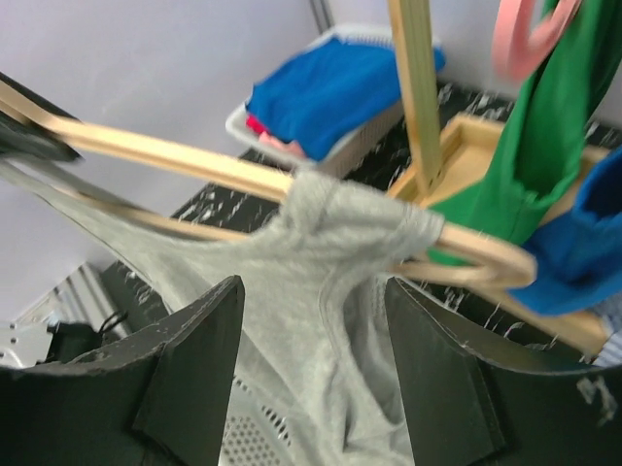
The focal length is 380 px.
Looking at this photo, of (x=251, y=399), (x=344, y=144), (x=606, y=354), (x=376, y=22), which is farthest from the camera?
(x=376, y=22)

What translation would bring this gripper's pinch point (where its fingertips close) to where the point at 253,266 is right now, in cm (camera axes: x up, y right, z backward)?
(0.4, -3.1, -5.5)

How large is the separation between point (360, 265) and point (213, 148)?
2.419ft

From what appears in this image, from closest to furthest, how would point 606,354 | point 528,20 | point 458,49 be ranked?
point 528,20 < point 606,354 < point 458,49

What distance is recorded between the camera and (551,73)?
0.20 meters

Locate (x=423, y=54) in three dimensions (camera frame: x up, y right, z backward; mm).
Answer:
(205, 122, -425)

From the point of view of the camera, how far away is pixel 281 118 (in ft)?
2.08

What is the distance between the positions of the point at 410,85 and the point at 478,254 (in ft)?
1.15

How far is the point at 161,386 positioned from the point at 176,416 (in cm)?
1.2

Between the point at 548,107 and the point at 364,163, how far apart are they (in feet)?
1.55

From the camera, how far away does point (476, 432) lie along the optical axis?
0.07 m

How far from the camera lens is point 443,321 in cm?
9.7

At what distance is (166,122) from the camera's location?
0.74 meters

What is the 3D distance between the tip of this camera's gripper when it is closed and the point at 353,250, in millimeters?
24

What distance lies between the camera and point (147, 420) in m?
0.07

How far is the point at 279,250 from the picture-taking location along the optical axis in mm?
175

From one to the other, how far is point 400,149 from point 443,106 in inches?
5.07

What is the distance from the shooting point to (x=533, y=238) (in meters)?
0.45

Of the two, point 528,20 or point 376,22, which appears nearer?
point 528,20

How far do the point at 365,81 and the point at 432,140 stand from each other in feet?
0.50

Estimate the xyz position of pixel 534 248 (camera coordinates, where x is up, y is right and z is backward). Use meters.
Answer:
(-0.013, 0.257, -0.443)

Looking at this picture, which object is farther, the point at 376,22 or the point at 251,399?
the point at 376,22

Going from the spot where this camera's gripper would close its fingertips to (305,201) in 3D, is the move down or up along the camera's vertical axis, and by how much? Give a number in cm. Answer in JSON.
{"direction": "up", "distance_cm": 3.2}

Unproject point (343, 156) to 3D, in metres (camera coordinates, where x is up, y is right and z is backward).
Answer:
(0.133, 0.048, -0.632)

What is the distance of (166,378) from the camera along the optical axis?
7.7 cm

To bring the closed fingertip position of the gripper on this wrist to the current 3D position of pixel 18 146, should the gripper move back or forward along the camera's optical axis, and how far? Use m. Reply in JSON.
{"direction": "forward", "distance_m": 0.021}

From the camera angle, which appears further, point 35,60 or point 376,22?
point 376,22
